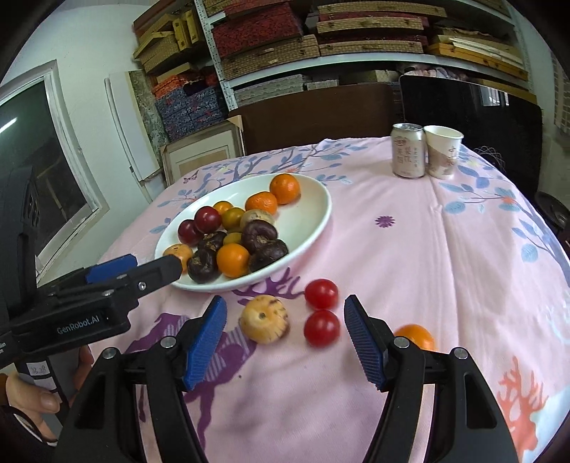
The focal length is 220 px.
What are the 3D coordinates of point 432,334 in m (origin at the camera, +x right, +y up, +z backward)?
(0.121, -0.076, -0.140)

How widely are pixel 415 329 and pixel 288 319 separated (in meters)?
0.11

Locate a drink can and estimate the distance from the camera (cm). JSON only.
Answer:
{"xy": [408, 150], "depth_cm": 29.8}

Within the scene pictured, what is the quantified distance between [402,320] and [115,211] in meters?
1.48

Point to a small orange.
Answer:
(414, 336)

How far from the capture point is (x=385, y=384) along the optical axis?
0.201ft

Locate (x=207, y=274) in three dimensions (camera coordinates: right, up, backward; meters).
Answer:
(-0.087, -0.034, -0.229)

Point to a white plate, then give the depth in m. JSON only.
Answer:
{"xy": [314, 210], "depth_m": 0.291}

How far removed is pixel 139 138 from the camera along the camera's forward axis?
1121 mm

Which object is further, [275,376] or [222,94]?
[222,94]

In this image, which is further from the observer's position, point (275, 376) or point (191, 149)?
point (191, 149)

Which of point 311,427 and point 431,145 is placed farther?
point 431,145

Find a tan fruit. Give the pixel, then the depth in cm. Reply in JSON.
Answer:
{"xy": [264, 319], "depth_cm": 16.8}

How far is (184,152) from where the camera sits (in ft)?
4.02

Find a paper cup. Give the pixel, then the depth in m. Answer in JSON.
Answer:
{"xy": [442, 151], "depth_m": 0.268}

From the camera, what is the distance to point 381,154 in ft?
1.38

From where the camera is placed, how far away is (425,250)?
20.7 centimetres

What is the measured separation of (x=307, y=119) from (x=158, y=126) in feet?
3.59

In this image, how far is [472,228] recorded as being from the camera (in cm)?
20.0

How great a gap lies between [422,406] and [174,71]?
1.81 metres

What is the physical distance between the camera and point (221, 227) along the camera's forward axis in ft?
1.01

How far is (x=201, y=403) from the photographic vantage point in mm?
141
